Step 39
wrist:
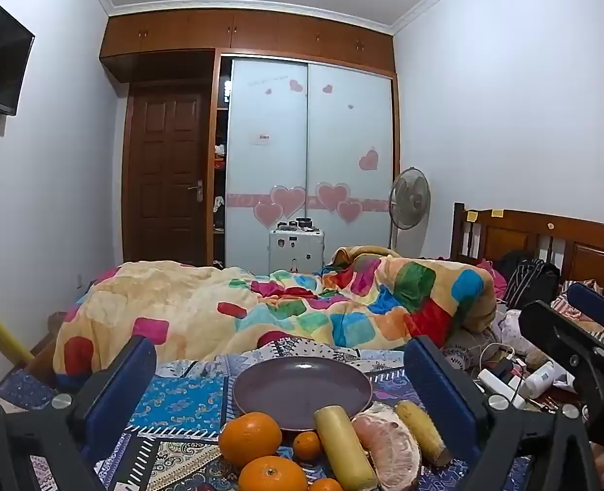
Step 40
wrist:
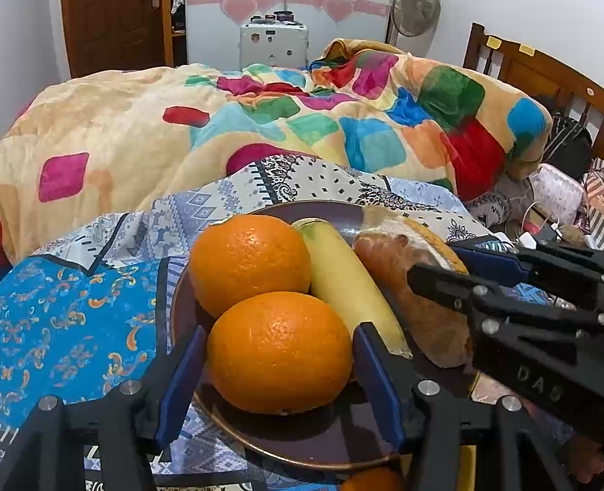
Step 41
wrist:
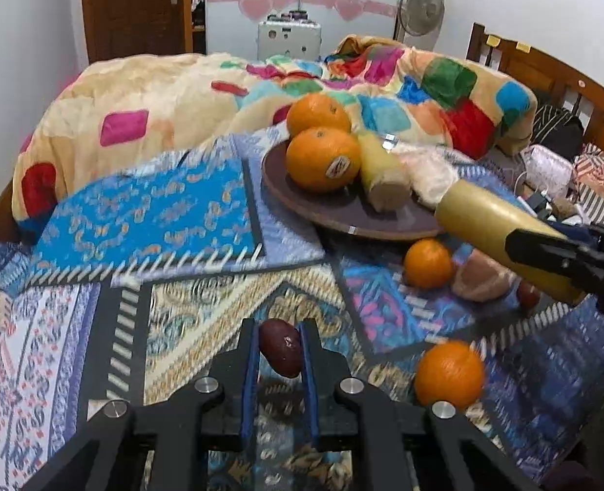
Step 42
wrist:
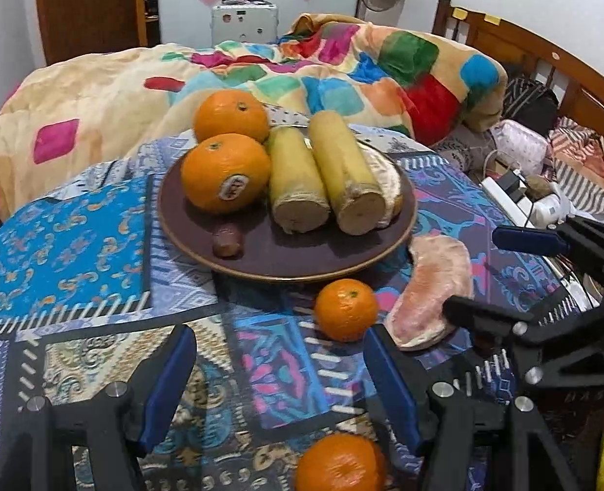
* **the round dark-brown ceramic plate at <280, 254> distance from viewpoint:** 18 cm.
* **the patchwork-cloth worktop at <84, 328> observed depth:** 14 cm.
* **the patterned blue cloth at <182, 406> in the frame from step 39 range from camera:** 35 cm.
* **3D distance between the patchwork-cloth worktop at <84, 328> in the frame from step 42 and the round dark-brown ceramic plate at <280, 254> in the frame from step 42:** 13 cm.
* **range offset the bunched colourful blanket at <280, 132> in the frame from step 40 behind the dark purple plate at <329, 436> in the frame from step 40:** 33 cm.
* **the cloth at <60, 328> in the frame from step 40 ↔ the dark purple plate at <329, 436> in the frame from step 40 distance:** 19 cm.
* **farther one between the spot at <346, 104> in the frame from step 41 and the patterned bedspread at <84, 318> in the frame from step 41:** The spot at <346, 104> in the frame from step 41.
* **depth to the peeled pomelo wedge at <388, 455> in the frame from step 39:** 24 cm.
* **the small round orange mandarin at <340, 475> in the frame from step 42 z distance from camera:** 8 cm.
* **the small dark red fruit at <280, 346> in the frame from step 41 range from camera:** 11 cm.
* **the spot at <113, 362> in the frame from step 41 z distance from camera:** 13 cm.
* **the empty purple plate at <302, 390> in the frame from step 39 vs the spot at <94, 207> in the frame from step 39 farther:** The spot at <94, 207> in the frame from step 39.
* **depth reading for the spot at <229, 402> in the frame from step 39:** 37 cm.
